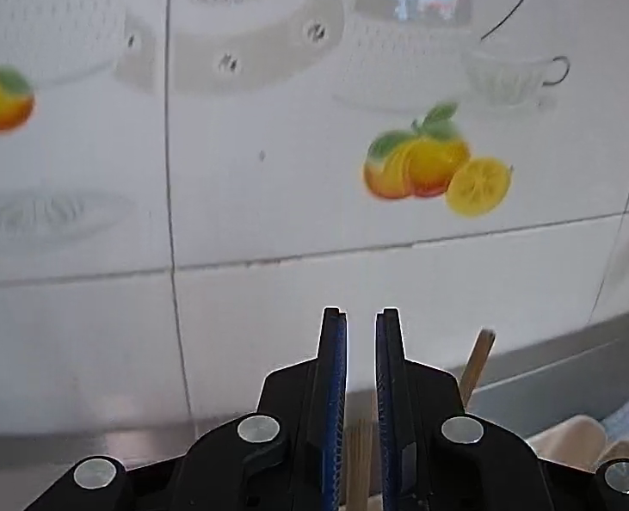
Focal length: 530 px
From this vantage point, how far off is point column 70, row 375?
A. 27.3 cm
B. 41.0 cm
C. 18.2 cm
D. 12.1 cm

A.

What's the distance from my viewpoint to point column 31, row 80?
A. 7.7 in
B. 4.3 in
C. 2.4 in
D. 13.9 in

A.

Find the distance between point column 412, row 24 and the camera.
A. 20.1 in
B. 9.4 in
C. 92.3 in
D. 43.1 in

B.

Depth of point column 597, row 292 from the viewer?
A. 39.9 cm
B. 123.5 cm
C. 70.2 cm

A.

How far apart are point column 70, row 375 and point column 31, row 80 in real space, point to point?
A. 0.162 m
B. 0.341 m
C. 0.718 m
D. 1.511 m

A.

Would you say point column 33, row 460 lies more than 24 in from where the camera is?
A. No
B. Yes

A.

